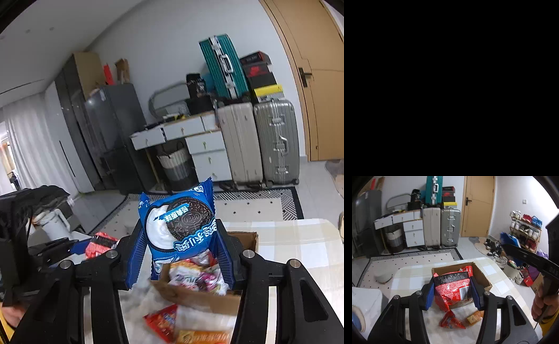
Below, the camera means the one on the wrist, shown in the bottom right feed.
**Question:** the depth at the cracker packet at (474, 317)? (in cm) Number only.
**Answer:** 23.9

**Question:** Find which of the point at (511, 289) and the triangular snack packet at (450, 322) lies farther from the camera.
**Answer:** point at (511, 289)

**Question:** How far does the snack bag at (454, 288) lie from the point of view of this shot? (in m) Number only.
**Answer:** 0.107

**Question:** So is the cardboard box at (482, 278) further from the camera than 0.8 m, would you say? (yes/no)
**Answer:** no

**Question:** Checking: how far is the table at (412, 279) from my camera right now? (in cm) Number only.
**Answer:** 40.6

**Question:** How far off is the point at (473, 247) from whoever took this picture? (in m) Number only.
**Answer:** 1.720

